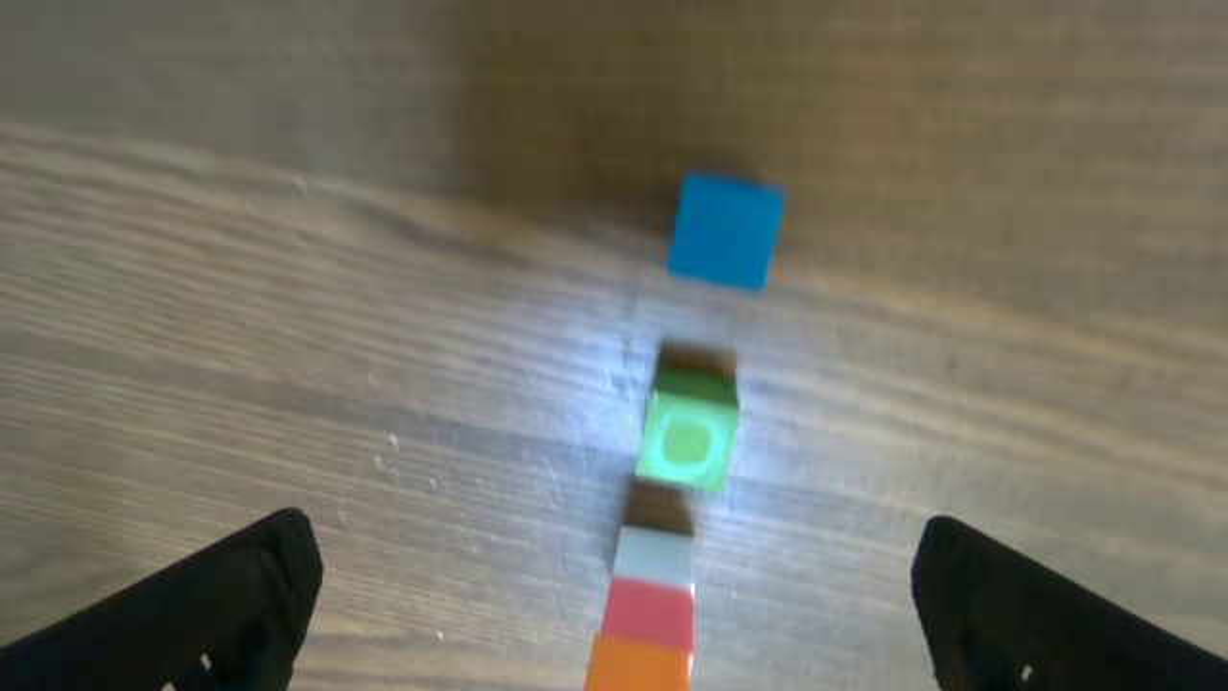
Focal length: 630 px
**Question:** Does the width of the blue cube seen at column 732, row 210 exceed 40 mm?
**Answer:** Nope

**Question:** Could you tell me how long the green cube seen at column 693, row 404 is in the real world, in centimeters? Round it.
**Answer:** 4 cm, roughly.

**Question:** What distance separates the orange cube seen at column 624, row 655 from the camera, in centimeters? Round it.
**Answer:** 16 cm or so.

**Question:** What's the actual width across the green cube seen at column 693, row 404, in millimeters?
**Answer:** Something like 25 mm.

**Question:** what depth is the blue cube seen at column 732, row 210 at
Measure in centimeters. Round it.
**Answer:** 16 cm or so.

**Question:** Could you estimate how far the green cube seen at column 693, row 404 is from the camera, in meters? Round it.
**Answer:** Approximately 0.18 m.

